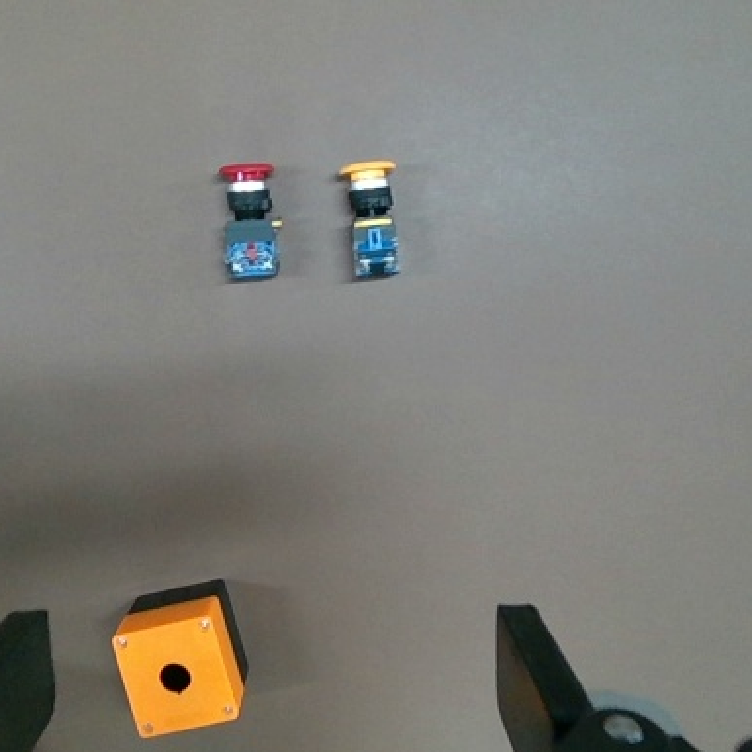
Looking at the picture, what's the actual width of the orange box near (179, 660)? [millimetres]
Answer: 79 millimetres
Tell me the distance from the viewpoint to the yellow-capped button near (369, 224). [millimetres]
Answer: 506 millimetres
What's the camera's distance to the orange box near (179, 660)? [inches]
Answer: 20.3 inches
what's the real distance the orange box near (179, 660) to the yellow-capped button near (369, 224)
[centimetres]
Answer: 32.4 centimetres
